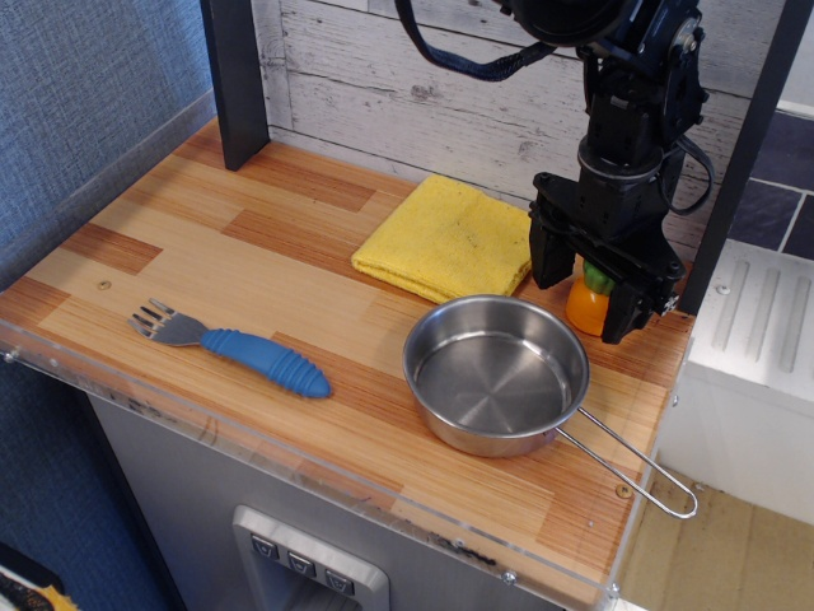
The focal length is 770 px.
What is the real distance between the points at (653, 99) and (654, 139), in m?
0.022
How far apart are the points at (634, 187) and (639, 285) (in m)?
0.051
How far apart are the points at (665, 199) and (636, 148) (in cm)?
5.8
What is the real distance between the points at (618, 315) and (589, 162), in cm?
8.8
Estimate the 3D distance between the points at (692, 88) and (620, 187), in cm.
5.4
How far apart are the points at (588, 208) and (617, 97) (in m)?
0.067
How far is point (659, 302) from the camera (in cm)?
39.3
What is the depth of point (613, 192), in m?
0.375
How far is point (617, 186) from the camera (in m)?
0.371
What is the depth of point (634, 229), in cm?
40.1
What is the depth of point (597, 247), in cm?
42.0
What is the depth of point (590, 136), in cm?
36.9
